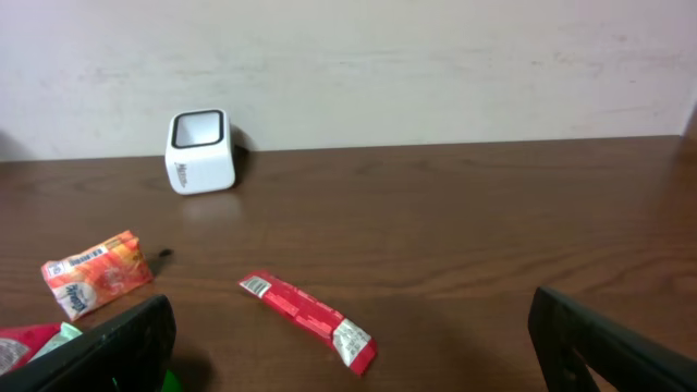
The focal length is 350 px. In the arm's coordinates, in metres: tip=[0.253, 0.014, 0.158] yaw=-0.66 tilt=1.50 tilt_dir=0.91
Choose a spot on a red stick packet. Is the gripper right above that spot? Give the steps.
Red stick packet: pixel (284, 297)
Where the gripper would land: below the picture
Offset right in the picture ≈ -0.062 m
Offset up in the picture ≈ 0.155 m
Picture right, in the arm's axes = (cos(yaw), sin(yaw)) = (cos(-0.66), sin(-0.66)) = (0.790, -0.613)
Picture up, in the arm's axes = (-sin(yaw), cos(yaw)) = (0.613, 0.790)
Move = offset right × picture right + offset up × picture up = -0.062 × (0.790, -0.613) + 0.155 × (0.613, 0.790) = (0.046, 0.160) m
Goal = tip + move = (0.253, 0.014) + (0.046, 0.160) = (0.299, 0.174) m
Length of the move = √(0.046² + 0.160²) = 0.166 m
Lined up (within 0.02 m)? 0.166 ≥ 0.02, so no
